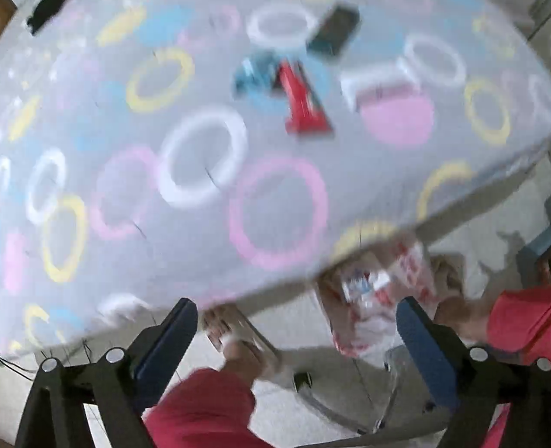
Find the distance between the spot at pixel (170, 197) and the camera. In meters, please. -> about 0.253 m
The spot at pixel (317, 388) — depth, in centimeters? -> about 61.1 cm
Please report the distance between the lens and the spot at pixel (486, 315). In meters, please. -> about 0.415 m
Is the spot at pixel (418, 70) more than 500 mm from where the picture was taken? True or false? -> false
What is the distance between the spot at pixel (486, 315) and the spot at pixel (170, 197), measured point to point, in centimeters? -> about 62.7 cm
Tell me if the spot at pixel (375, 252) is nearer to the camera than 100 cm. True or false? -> true
